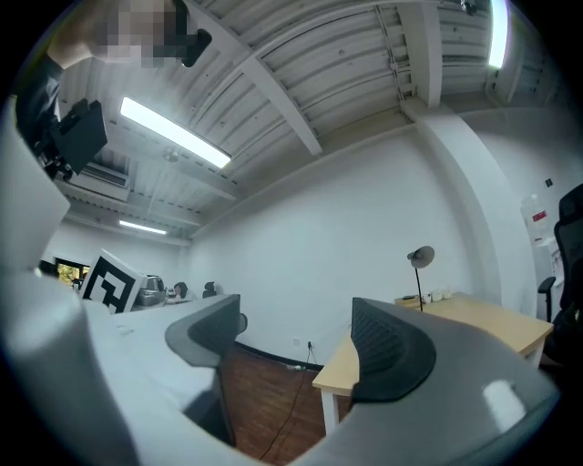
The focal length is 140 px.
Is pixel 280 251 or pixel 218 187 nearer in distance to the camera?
pixel 280 251

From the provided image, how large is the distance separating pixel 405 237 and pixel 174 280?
620.2 cm

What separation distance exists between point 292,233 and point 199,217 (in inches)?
122.76

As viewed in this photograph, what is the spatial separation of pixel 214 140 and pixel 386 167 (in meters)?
2.236

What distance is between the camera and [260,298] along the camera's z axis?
74.02 inches

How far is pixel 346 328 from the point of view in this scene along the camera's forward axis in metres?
1.187

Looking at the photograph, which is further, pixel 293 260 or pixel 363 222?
pixel 293 260

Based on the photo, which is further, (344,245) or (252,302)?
(252,302)

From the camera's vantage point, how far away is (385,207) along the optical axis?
123.8cm

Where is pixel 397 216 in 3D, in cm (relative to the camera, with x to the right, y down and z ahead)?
(101.8, -14.7, 116.0)

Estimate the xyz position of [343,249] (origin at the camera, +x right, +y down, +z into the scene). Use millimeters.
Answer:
(530, 197, 1396)

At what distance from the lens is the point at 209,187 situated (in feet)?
6.983

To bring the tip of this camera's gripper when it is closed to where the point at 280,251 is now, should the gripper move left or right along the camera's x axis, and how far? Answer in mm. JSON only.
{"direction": "left", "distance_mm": 175}

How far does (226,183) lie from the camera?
7.875 feet

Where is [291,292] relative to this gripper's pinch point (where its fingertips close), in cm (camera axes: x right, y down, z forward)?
(-2.3, 71.2, 152.2)

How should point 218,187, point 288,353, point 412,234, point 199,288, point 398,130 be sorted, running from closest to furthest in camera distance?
1. point 412,234
2. point 398,130
3. point 288,353
4. point 218,187
5. point 199,288

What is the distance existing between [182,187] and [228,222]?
1.222 m

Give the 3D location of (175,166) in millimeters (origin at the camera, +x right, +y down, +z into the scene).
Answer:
(-1765, -975, 1574)

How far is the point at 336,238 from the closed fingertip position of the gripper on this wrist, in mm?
1441

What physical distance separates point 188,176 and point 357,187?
242.7 cm

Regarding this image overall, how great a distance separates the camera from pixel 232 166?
2.118 metres

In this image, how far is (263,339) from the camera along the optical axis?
66.75 inches

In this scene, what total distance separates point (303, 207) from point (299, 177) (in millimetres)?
518

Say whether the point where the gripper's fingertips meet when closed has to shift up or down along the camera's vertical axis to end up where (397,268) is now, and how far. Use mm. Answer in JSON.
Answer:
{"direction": "down", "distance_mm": 296}

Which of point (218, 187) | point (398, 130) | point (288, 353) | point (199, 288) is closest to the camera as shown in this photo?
point (398, 130)

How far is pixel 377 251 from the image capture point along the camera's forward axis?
3.962 ft

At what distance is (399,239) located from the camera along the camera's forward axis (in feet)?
3.657
